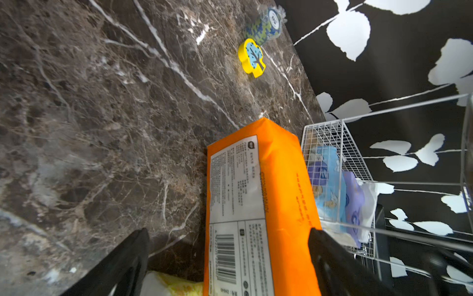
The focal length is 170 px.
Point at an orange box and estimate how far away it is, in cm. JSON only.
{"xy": [255, 192], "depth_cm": 14.4}
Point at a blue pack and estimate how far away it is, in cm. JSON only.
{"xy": [325, 179], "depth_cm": 31.5}
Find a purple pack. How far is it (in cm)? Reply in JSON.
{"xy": [354, 195], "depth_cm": 36.8}
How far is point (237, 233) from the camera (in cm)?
14.6
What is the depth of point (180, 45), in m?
0.201
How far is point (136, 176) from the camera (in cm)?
15.6
